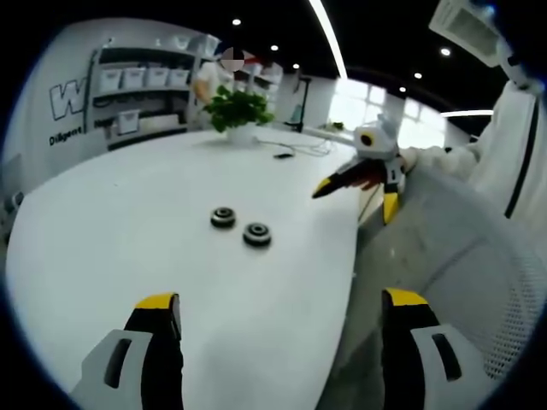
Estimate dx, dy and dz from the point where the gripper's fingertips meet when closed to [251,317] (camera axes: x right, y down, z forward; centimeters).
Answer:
(-3.2, 5.7, 5.3)

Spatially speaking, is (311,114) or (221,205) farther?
(311,114)

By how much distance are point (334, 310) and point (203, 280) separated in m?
0.16

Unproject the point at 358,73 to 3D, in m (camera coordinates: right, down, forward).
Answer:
(2.181, -3.732, 3.552)

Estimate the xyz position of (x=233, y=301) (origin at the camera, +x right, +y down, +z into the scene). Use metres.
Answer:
(-0.050, 0.104, 0.181)

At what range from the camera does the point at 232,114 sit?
74.8 cm

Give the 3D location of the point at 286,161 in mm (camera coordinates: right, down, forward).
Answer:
(32, -190, 703)

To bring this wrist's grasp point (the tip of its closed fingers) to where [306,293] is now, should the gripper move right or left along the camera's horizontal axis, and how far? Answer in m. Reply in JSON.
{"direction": "right", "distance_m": 0.031}

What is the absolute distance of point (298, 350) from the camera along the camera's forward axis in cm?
14.0

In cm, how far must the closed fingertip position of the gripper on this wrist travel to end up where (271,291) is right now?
9.6

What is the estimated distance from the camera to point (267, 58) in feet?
11.08

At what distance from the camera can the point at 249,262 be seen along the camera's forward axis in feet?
0.78

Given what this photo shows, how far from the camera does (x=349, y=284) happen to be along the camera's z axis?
224 mm

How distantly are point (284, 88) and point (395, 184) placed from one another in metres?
5.38

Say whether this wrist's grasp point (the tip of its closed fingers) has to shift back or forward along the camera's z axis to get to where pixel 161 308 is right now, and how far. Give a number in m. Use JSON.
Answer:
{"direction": "back", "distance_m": 0.045}

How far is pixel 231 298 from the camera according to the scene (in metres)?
0.18

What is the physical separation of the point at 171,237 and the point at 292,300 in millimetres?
201

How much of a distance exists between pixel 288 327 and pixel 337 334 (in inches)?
2.19

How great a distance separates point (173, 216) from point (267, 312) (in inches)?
9.32

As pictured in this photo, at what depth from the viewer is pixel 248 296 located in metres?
0.19

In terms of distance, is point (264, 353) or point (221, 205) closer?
point (264, 353)

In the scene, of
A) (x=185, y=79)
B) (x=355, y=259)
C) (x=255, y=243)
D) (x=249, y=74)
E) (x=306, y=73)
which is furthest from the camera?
(x=306, y=73)

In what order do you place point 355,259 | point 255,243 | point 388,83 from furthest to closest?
point 388,83
point 355,259
point 255,243

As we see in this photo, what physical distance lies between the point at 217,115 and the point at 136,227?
0.71m

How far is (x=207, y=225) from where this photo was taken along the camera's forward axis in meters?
0.29

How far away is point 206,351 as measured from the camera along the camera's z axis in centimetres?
12.3

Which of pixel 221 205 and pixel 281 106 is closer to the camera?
pixel 221 205
